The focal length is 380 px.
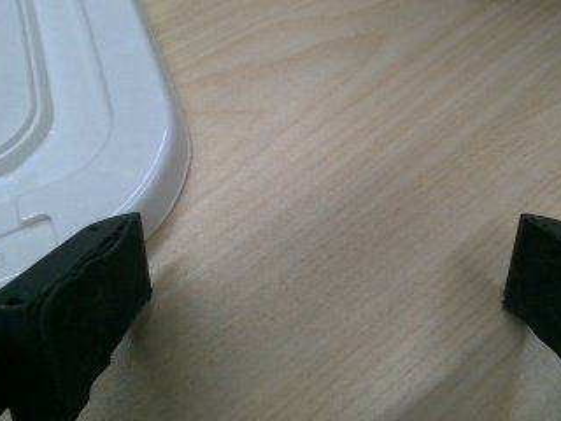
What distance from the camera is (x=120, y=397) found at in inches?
3.53

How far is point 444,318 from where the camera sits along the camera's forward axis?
0.312ft

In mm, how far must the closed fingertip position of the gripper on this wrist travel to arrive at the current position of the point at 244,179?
30

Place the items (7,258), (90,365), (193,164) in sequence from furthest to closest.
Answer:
(193,164)
(7,258)
(90,365)

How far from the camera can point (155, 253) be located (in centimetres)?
10.5

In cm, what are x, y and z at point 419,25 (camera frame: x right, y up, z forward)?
(5.3, 7.0, 14.1)

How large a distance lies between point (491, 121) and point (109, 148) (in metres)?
0.12

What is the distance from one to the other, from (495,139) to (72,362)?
0.12 metres

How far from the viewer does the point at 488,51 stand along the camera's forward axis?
13.5 cm

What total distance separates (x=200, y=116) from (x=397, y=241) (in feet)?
0.24

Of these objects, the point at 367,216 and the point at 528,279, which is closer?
the point at 528,279

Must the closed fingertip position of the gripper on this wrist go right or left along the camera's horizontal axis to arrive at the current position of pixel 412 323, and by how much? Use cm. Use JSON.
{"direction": "right", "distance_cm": 2.0}

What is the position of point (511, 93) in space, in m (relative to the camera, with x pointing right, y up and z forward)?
(0.079, 0.040, 0.126)

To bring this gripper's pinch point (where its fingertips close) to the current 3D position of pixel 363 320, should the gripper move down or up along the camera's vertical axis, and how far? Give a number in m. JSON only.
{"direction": "down", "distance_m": 0.020}

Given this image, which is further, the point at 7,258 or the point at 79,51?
the point at 79,51

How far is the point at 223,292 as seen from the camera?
0.10m

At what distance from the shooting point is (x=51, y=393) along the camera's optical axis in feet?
0.19

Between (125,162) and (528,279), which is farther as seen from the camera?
(125,162)

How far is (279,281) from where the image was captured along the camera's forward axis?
10.1 centimetres

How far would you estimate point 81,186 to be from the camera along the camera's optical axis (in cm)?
10.0

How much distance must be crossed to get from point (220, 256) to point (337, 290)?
33 mm

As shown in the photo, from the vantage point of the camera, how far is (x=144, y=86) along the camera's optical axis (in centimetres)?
11.6

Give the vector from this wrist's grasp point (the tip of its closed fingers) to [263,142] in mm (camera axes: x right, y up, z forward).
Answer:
(-19, 29, 7)

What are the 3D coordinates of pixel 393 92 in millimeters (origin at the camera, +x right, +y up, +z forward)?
(38, 40, 128)

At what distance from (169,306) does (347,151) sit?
0.07 metres

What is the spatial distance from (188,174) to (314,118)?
0.144 feet

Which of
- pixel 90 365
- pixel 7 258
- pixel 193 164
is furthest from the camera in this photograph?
pixel 193 164
